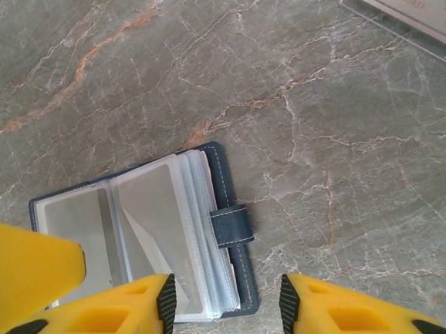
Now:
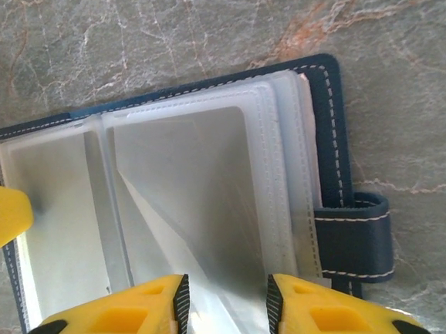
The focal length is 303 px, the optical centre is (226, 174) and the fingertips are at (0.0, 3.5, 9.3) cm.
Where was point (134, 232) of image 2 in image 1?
[128, 240]
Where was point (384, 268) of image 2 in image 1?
[246, 234]
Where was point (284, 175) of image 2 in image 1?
[195, 197]
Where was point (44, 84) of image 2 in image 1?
[69, 175]
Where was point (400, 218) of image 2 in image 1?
[252, 216]
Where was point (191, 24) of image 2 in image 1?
[146, 137]
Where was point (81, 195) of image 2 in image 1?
[94, 226]
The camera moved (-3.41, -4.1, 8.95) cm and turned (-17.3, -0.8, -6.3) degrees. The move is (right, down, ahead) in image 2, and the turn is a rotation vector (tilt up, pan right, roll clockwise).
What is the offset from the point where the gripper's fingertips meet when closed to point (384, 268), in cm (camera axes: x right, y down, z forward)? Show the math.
Match in image 1: (246, 234)
Lens distortion: small
Without the rotation = (246, 234) rotated by (17.3, 0.8, 6.3) degrees = (248, 144)
Shift in x = 248 - 384 = -136 px
Pixels from centre = 248 - 226 = 22 px
Depth = (focal length · move right - pixels from centre · move ahead) / shift = (303 · (-3.41) - 22 · 8.95) / (-136) = (-1033.23 - 196.9) / (-136) = -1230.13 / (-136) = 9.0 cm
Right of the camera = (x - centre x) · depth / focal length = (384 - 226) · 9.0 / 303 = 4.7 cm
Down from the camera = (y - centre y) · depth / focal length = (268 - 174) · 9.0 / 303 = 2.8 cm
From the fingertips = (right, down, depth) - fingertips = (4.7, 2.8, 9.0) - (0.0, 3.5, 9.3) = (4.7, -0.7, -0.3) cm
Between the fingers? maybe
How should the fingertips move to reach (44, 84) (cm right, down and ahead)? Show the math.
Match in image 1: (69, 175)
Lens distortion: small
Without the rotation = (69, 175) rotated by (17.3, 0.8, 6.3) degrees = (72, 63)
Shift in x = 72 - 44 = 28 px
Pixels from centre = 72 - 226 = -154 px
Depth = (focal length · move right - pixels from centre · move ahead) / shift = (303 · (-3.41) - (-154) · 8.95) / 28 = (-1033.23 - (-1378.3)) / 28 = 345.07 / 28 = 12.3 cm
Right of the camera = (x - centre x) · depth / focal length = (44 - 226) · 12.3 / 303 = -7.4 cm
Down from the camera = (y - centre y) · depth / focal length = (84 - 174) · 12.3 / 303 = -3.7 cm
From the fingertips = (right, down, depth) - fingertips = (-7.4, -3.7, 12.3) - (0.0, 3.5, 9.3) = (-7.4, -7.2, 3.0) cm
Between the fingers? no
